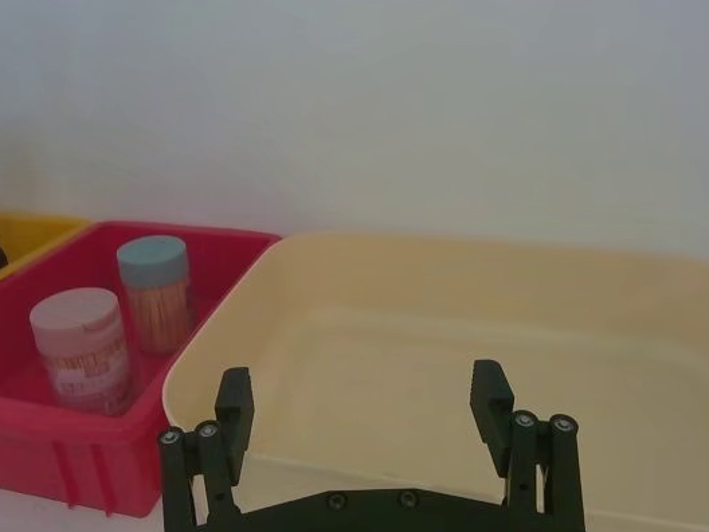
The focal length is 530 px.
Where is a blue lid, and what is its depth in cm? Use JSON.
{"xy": [153, 262], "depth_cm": 37.5}
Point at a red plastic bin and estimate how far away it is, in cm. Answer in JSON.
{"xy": [55, 445], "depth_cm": 26.0}
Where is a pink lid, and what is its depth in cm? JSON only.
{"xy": [81, 347], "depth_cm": 30.6}
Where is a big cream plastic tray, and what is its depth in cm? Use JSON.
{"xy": [445, 250], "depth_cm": 42.4}
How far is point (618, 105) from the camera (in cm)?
37.2
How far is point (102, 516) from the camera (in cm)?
28.5
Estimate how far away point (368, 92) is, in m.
0.40
